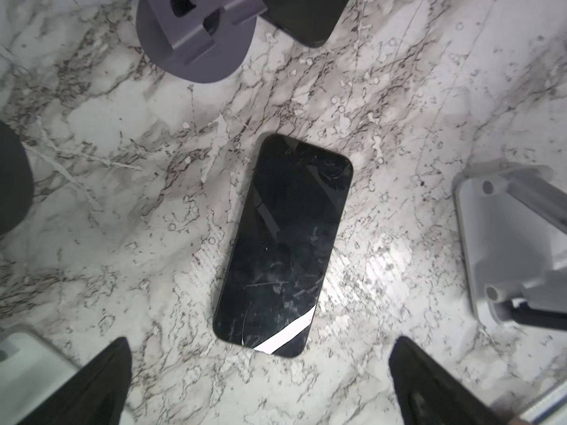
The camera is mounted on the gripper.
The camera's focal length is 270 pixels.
The phone near (302, 176) is approximately 7.0 cm in width.
The camera sees the phone near (302, 176) at a depth of 19.8 cm.
The true length of the phone near (302, 176), not its pixel size, is 14.7 cm.
